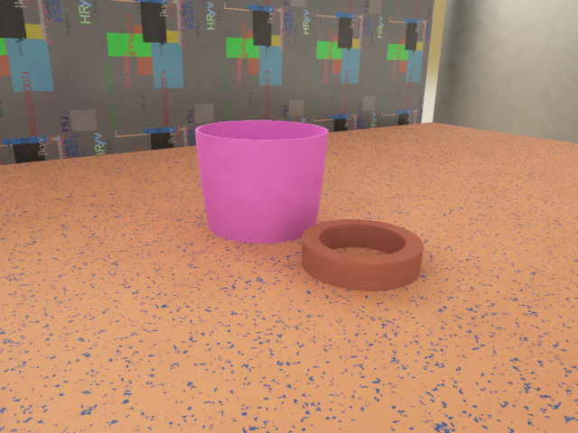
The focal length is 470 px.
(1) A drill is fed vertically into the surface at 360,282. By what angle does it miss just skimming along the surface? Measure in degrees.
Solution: about 0°
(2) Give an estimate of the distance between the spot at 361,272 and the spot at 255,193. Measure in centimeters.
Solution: about 13 centimetres
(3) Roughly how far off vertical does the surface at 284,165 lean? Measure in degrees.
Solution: about 4°
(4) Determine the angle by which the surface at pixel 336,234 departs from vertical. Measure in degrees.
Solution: about 0°
